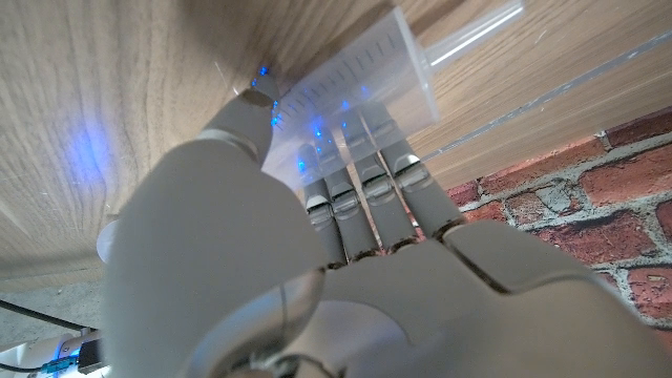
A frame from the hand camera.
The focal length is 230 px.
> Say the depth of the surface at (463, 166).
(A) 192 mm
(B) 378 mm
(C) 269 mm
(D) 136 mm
B
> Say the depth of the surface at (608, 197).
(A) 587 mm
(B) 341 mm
B
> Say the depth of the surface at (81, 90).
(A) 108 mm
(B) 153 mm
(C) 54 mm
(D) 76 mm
A
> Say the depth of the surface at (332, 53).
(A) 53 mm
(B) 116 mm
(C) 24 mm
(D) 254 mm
B
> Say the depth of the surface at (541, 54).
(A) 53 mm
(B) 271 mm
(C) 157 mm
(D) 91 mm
C
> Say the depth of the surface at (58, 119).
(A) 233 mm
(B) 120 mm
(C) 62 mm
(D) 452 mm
B
